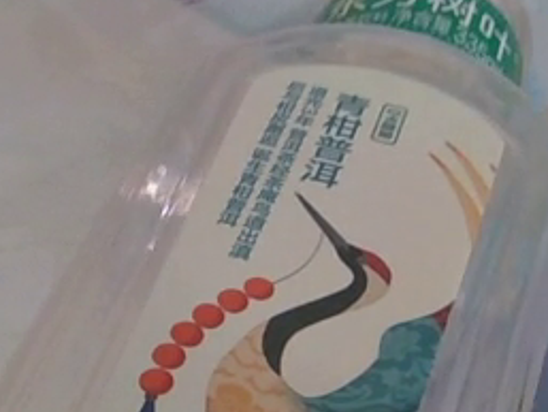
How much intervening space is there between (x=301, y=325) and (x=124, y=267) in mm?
20

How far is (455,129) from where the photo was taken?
4.25 inches

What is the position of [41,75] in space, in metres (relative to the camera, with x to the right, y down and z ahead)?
(-0.111, -0.062, 0.398)

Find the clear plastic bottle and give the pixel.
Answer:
[308, 408]

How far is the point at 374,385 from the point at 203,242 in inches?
0.91

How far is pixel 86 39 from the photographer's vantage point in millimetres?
449

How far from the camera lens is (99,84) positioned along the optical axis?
1.452ft

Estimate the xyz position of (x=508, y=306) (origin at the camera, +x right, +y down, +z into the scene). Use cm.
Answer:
(2.4, 1.1, 9.1)

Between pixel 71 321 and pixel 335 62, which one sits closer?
pixel 71 321

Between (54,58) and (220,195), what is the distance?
0.34 metres

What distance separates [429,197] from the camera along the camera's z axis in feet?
0.32

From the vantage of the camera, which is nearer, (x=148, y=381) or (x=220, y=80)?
(x=148, y=381)

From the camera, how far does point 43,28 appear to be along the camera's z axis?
416 mm

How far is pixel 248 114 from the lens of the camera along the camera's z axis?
102mm

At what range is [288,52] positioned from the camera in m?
0.11

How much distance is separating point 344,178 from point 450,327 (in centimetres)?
2.1

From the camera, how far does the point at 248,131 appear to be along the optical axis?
3.94 inches
